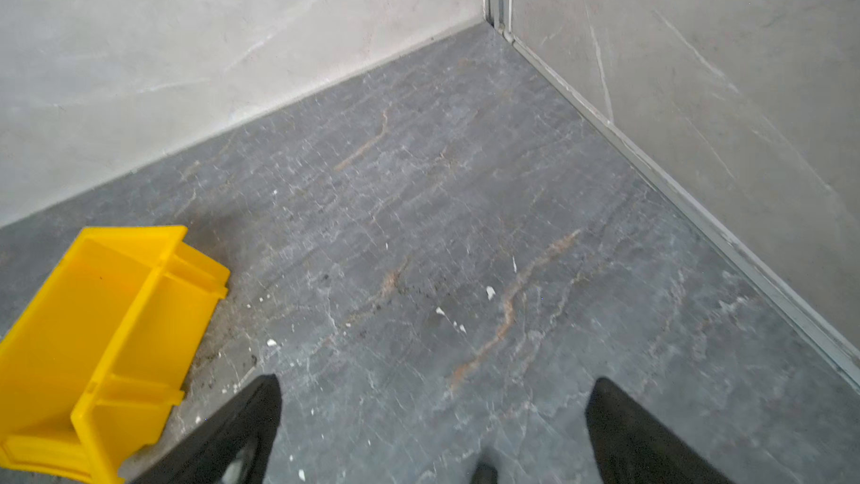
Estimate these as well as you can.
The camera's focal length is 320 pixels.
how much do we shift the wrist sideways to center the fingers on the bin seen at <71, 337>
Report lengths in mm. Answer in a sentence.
Compared with the fingertips, the bin seen at <71, 337> sits off to the side by 332 millimetres left.
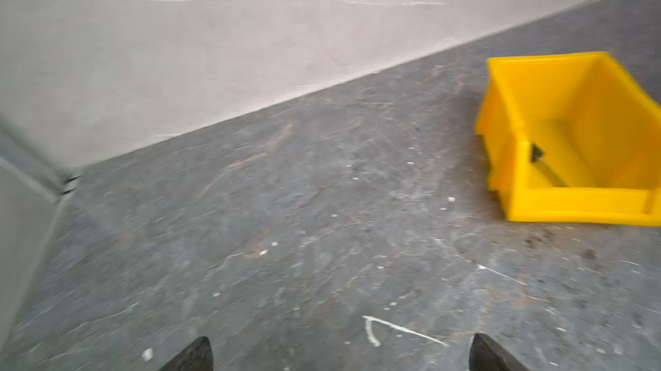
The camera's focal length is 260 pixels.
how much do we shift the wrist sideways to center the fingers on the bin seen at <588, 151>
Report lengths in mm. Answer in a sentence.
Compared with the fingertips, the bin seen at <588, 151> sits off to the side by 285 millimetres right.
